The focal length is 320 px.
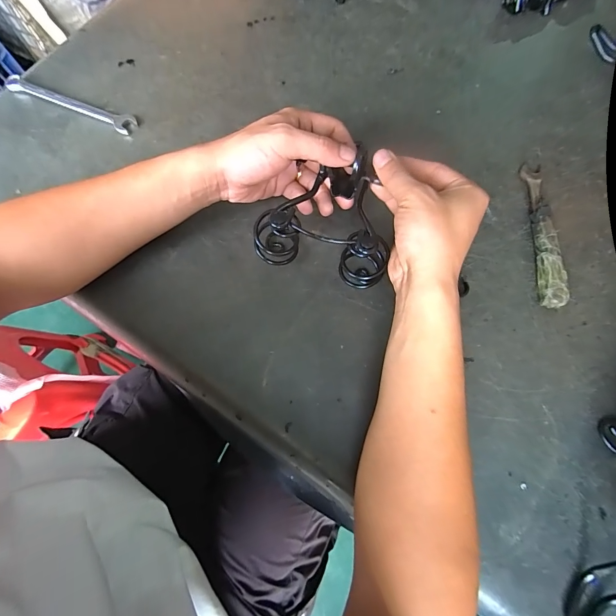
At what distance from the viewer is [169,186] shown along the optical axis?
0.291 metres

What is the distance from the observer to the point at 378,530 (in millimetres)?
226

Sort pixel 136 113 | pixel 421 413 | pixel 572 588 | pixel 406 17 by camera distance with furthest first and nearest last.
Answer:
pixel 406 17 > pixel 136 113 > pixel 572 588 > pixel 421 413

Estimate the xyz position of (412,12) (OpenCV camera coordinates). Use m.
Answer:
(0.142, -0.402, 0.444)

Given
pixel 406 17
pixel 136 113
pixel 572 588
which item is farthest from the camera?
pixel 406 17

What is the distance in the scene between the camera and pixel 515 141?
0.390m

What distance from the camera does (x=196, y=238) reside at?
35.2 centimetres

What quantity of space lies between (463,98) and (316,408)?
0.414 m

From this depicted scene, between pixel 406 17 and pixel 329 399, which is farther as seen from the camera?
pixel 406 17

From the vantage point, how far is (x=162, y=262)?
1.128ft

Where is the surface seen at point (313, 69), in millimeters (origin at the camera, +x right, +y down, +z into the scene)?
(7, -305, 418)

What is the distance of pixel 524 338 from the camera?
32.5 cm

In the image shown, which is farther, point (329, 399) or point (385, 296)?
point (385, 296)

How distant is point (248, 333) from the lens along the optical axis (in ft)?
1.065

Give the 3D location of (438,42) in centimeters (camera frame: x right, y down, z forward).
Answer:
(17.1, -34.8, 42.8)

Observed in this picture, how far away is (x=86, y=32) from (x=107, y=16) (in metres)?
0.038

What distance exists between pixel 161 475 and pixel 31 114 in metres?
0.471

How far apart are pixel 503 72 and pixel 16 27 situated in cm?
147.8

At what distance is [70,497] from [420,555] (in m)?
0.357

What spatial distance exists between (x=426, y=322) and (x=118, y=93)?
45.5cm

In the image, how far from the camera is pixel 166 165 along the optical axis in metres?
0.283

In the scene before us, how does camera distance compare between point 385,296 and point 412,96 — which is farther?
point 412,96

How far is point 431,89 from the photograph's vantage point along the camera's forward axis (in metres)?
0.408
